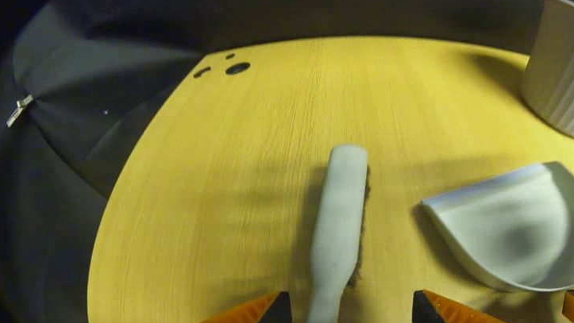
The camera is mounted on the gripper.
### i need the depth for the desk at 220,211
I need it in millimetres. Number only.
282

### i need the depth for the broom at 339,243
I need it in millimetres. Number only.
164

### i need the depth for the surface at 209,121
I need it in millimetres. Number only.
405

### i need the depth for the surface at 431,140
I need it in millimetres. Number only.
277

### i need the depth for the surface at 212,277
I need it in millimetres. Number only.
232

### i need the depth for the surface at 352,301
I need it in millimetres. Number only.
185

